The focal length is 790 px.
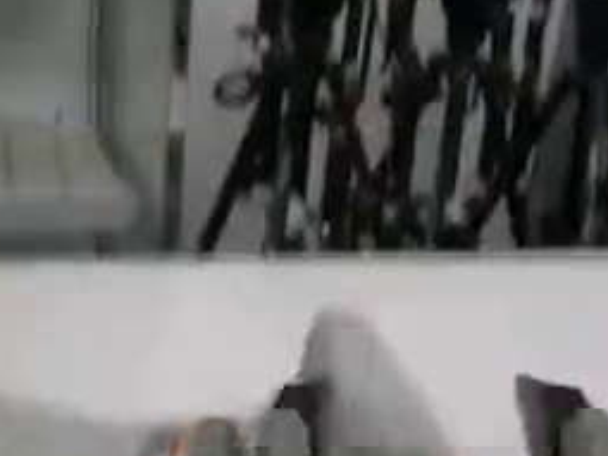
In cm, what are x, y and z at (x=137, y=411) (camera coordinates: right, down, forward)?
(-7.3, 8.1, 36.0)

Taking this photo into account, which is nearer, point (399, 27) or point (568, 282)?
point (568, 282)

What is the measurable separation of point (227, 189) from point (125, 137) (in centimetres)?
30.0

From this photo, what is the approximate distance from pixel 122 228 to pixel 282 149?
263 mm

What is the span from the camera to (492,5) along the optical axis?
114.6cm

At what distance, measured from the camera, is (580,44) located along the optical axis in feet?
4.201

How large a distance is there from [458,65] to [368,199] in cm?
25.3

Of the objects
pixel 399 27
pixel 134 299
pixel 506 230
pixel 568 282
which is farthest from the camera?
pixel 506 230

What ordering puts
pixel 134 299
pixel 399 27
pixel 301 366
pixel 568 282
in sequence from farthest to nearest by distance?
pixel 399 27, pixel 568 282, pixel 134 299, pixel 301 366

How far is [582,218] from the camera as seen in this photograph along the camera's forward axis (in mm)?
1241

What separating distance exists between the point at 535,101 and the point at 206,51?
595 millimetres

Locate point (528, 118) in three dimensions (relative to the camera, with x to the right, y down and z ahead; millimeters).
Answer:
(404, -197, 1379)

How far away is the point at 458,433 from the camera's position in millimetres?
365

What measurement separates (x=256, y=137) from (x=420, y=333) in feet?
2.423

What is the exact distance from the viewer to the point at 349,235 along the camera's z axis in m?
1.039

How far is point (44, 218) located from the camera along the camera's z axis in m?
0.846

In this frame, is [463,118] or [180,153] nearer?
[180,153]

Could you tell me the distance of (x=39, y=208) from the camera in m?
0.843

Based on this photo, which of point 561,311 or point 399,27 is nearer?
point 561,311

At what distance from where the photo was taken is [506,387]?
0.411 metres

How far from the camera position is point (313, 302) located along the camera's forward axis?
502 mm

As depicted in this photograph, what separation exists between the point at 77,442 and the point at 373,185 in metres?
0.832

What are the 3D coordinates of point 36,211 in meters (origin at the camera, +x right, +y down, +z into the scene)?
(-0.274, -0.018, 0.844)
